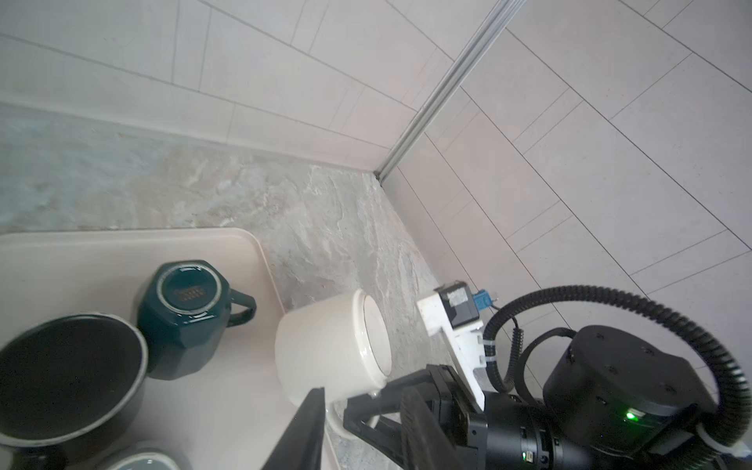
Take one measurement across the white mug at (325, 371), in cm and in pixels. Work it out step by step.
Physical size: about 9.5 cm
Opposite edges: (282, 385), (390, 352)
Apparent size = sqrt((390 - 282)^2 + (385 - 352)^2) = 113 px
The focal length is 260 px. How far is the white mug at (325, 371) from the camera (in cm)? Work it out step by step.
Depth = focal length * physical size / apparent size = 260 * 9.5 / 113 = 21.9 cm
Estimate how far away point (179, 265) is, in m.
0.226
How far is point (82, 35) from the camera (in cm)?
33.3
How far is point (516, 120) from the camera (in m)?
0.590
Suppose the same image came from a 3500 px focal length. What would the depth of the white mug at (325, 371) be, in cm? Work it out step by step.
Depth = focal length * physical size / apparent size = 3500 * 9.5 / 113 = 294.2 cm
